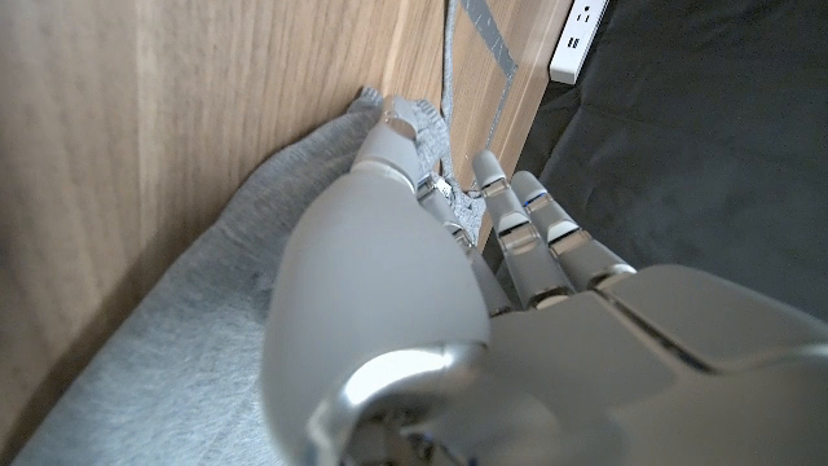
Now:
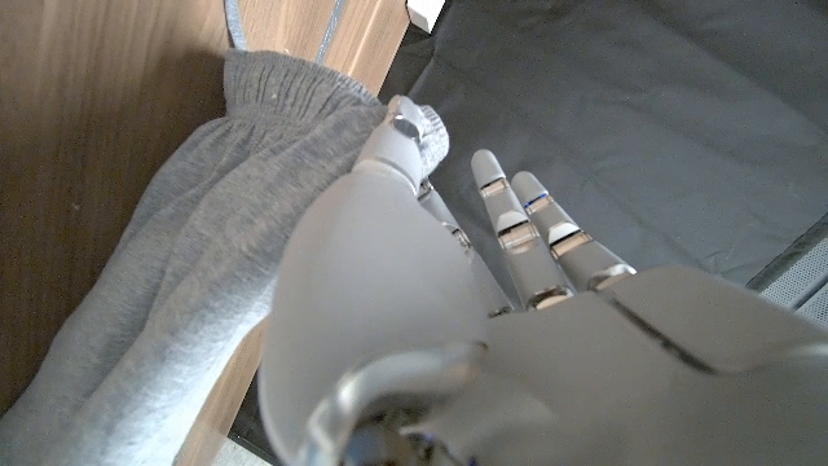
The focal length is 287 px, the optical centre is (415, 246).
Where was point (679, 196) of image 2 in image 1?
out of view
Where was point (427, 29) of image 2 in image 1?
[571, 81]
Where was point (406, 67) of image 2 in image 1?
[550, 123]
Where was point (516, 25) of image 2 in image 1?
[693, 42]
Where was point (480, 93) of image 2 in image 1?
[649, 129]
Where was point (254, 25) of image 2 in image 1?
[452, 149]
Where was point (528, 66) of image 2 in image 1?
[719, 82]
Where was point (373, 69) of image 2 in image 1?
[519, 136]
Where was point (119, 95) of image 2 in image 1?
hidden
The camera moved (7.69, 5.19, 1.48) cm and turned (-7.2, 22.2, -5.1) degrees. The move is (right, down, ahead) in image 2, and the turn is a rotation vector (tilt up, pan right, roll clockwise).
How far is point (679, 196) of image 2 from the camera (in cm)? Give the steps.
Same point in image 1: out of view, so can't triangulate
Estimated depth ≈ 53.6 cm
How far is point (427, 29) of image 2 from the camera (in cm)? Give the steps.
Same point in image 1: (571, 81)
Lens distortion: small, but non-square pixels can throw off triangulation
Estimated depth ≈ 53.9 cm
